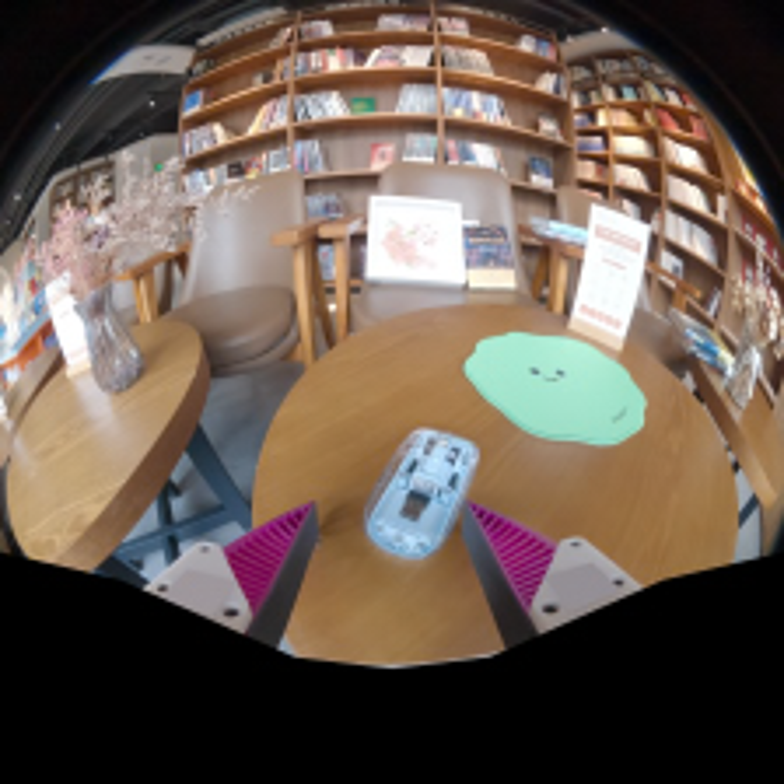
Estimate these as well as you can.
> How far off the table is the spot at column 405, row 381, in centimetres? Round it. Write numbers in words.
zero centimetres
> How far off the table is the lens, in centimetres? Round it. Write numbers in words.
twenty centimetres
